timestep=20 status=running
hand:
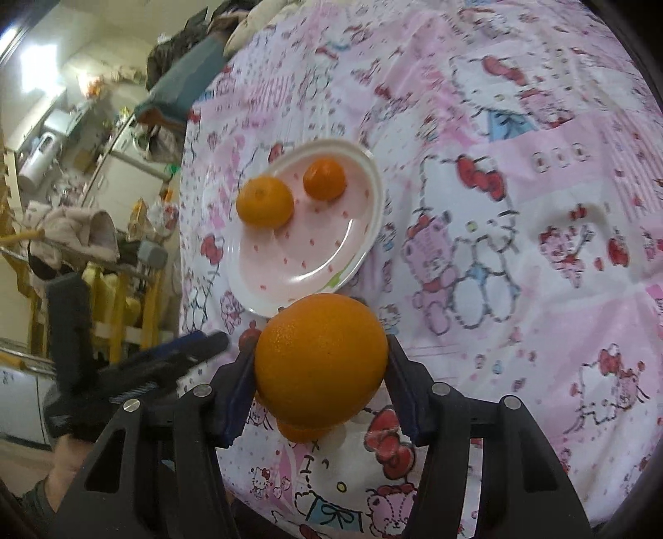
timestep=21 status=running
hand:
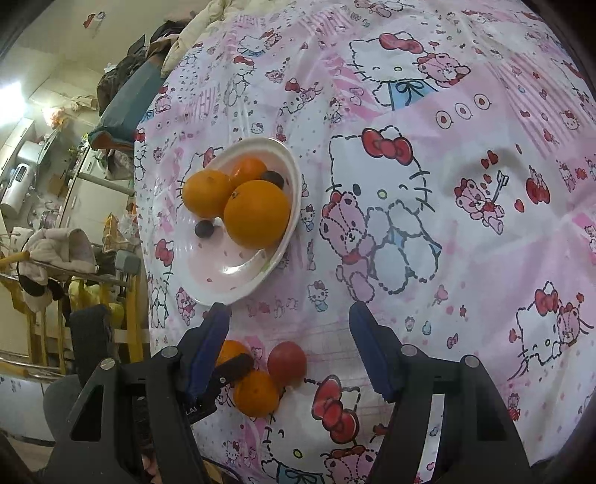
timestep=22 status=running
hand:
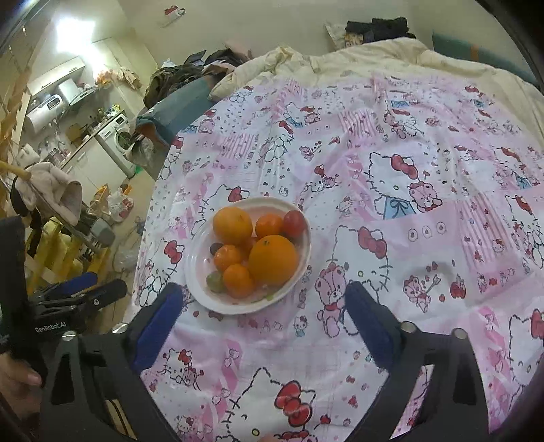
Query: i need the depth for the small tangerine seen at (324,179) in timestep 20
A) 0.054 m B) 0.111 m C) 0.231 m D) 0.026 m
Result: C
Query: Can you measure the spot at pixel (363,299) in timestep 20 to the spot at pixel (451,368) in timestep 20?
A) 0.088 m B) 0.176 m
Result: A
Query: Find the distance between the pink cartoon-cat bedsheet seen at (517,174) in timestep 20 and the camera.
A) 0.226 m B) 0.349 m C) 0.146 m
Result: C
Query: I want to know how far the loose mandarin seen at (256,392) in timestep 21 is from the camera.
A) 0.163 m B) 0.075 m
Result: A
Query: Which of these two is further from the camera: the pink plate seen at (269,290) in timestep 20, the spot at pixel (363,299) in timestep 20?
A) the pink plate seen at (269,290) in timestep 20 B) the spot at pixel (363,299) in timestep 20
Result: A
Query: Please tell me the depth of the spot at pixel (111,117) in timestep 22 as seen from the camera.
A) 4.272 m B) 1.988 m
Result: B
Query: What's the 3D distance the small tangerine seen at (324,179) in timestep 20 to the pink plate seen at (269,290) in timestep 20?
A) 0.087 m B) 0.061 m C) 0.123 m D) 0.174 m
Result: C
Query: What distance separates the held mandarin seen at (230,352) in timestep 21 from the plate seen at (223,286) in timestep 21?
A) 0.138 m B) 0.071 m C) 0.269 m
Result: B
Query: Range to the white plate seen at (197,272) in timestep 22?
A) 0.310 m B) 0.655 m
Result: A
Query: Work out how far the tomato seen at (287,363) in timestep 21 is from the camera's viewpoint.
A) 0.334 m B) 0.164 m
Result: B
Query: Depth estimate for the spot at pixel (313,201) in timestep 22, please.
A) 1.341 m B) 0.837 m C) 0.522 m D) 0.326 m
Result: D
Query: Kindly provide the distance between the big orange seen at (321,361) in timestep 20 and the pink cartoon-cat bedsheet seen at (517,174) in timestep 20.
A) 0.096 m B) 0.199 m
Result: B
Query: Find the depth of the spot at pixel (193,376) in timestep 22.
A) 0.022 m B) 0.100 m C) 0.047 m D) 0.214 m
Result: D
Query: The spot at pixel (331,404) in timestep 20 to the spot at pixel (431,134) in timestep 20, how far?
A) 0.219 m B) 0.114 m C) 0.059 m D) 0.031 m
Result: A
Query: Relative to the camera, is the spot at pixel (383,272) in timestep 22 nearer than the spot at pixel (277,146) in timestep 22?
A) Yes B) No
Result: A
